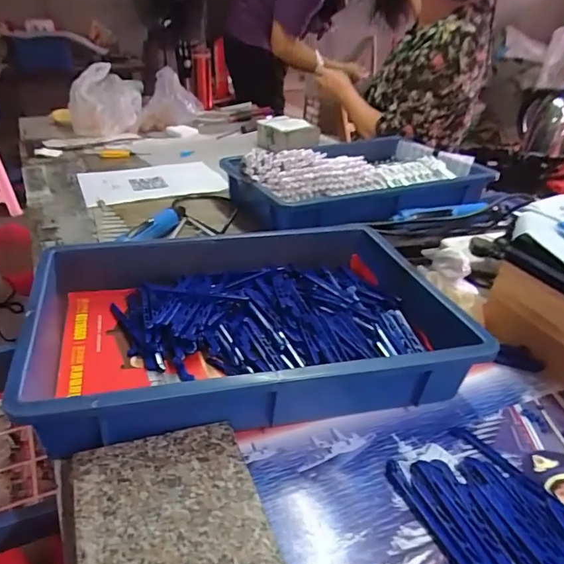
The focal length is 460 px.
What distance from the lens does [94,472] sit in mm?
331

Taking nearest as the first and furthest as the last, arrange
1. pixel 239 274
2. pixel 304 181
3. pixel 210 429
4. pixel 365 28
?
pixel 210 429 < pixel 239 274 < pixel 304 181 < pixel 365 28

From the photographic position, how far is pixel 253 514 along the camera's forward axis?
12.40 inches

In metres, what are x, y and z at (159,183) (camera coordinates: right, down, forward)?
(-0.274, -0.216, 1.017)

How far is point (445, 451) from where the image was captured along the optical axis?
0.42m

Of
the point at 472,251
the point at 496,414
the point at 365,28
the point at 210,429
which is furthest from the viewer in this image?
the point at 365,28

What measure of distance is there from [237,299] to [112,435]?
0.802ft

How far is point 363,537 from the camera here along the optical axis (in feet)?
1.10

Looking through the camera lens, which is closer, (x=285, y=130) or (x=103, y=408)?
(x=103, y=408)

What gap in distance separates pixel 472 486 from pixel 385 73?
116.6 cm

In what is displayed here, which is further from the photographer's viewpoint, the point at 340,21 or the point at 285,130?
the point at 340,21

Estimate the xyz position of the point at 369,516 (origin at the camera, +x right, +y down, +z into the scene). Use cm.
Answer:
(6.9, 18.6, 35.3)

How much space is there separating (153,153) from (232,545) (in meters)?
1.08

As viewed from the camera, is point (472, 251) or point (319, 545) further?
point (472, 251)

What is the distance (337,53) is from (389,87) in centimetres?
81.1

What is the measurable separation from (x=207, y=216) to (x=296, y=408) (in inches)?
20.87

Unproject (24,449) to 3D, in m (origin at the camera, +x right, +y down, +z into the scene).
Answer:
(-0.341, 0.221, 0.551)

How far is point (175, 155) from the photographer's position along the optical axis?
47.33 inches

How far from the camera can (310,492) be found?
36.5 centimetres

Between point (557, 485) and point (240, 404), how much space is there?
27.7 centimetres

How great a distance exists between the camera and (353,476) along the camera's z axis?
38.5 cm

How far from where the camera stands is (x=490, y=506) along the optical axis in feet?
1.20

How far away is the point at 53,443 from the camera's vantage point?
0.34 m
